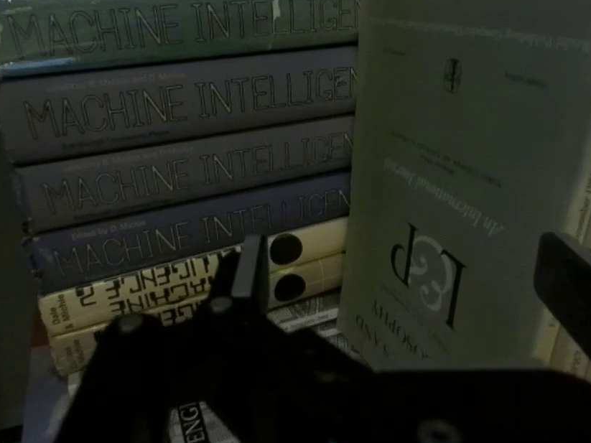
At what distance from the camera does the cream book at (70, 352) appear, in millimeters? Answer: Around 301 mm.
